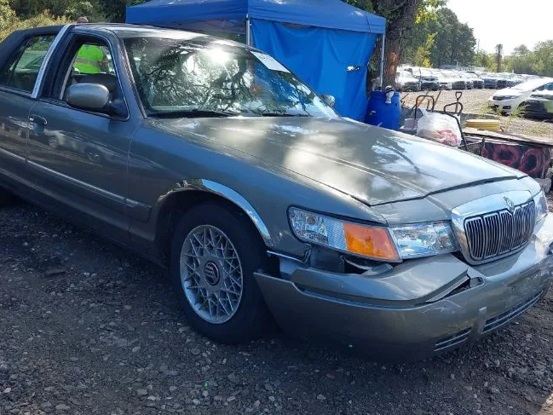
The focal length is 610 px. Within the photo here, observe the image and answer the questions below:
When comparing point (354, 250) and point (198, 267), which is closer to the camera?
point (354, 250)

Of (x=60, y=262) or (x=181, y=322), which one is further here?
(x=60, y=262)

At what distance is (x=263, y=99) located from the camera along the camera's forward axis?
418 centimetres

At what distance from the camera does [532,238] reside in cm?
328

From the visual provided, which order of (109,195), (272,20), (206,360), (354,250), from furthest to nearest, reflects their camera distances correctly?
(272,20) > (109,195) > (206,360) > (354,250)

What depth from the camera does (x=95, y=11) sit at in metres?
36.9

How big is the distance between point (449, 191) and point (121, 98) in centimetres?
203

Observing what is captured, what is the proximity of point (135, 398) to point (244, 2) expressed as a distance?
664 centimetres

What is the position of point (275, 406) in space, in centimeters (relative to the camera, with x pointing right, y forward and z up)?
(0, 282, -92)

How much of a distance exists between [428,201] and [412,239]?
0.84 feet

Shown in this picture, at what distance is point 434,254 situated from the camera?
2.73 m

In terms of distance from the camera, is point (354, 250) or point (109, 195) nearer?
point (354, 250)

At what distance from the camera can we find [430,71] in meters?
40.9

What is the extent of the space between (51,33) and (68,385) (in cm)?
291

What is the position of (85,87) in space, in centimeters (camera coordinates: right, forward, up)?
(-113, 356, 71)

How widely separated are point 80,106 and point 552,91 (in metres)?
19.3

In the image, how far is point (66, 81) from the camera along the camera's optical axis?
4.32m

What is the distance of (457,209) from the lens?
2856mm

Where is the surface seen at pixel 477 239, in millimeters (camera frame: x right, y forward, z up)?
(953, 2872, -149)

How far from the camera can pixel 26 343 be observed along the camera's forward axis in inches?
128

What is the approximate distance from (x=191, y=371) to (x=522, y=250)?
5.96 ft

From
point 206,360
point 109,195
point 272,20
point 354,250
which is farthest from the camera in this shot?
point 272,20

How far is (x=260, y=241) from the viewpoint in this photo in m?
2.94
